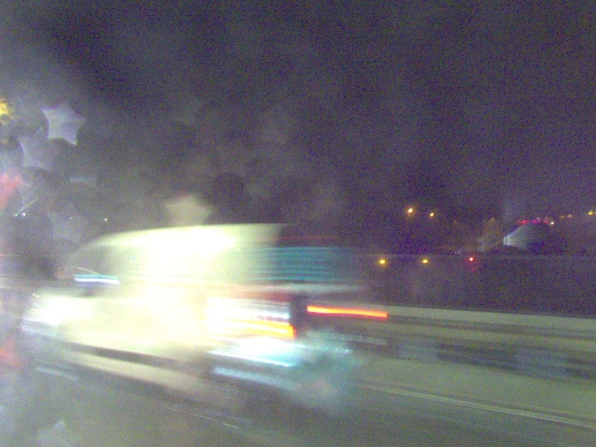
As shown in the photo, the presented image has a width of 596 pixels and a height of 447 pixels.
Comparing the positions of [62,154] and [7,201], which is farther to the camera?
[62,154]

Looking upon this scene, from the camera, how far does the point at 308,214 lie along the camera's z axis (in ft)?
14.8

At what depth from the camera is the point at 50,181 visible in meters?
69.9

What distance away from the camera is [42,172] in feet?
222

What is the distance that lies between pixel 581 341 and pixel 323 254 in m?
2.90

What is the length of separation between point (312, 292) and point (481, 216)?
2214 inches

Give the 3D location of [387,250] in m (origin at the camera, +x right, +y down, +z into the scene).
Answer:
(0.72, 0.22, 4.74)

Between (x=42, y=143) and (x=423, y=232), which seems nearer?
(x=423, y=232)

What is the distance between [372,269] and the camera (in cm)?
449

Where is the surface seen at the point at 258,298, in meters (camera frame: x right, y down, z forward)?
(-0.31, 0.56, 4.27)

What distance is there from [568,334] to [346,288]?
2.69 metres

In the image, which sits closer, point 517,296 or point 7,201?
point 517,296

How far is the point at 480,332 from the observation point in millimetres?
6045

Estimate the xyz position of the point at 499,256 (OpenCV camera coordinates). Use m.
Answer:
(3.02, 0.50, 8.92)

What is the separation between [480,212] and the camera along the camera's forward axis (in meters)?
57.4

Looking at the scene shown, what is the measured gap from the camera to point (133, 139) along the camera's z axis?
7635cm

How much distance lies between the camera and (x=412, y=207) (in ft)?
95.2

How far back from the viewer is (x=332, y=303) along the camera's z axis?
4.04m

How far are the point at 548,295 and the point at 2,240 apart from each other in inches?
1947

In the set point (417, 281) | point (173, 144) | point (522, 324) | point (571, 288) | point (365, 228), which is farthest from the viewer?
point (571, 288)

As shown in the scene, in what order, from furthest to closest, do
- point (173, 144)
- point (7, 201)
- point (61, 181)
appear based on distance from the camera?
point (61, 181) > point (7, 201) > point (173, 144)

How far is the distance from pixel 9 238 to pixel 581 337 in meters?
47.6

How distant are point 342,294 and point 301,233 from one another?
0.54 m
